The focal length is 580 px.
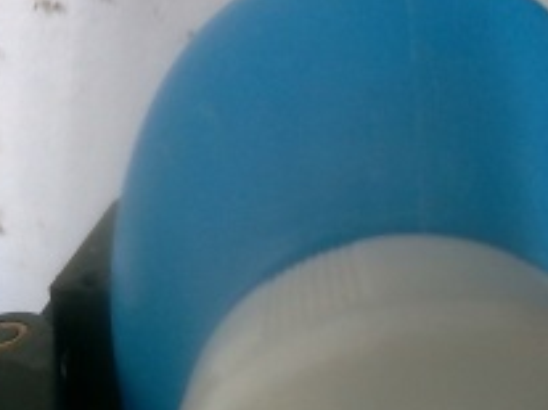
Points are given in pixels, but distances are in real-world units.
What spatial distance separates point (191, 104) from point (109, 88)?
196 millimetres

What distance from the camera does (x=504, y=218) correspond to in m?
0.080

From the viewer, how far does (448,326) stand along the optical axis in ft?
0.201

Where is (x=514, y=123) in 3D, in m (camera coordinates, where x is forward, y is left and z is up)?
(0.082, -0.034, 0.012)

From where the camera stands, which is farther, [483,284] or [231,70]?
[231,70]

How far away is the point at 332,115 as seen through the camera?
0.272ft

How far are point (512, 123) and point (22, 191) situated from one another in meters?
0.261

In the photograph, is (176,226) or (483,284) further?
(176,226)

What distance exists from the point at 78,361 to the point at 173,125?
0.142 ft

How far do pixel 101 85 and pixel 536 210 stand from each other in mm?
229

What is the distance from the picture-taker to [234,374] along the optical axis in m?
0.063

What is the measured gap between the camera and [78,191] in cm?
28.6

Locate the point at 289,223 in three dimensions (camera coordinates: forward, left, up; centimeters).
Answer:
(8.2, -0.2, -0.3)

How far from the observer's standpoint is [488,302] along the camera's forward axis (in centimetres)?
6.4

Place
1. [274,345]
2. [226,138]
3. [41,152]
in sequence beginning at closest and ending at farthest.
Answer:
[274,345] < [226,138] < [41,152]

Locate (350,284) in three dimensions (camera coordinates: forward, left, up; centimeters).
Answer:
(6.9, -0.9, -1.0)

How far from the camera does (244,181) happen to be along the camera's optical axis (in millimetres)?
84

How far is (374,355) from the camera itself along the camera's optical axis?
0.060 metres

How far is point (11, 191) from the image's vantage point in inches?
11.34

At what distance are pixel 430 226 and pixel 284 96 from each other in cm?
2.8

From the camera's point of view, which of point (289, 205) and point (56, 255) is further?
point (56, 255)

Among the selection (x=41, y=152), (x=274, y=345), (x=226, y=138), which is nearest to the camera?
(x=274, y=345)

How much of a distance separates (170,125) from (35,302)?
0.254 m
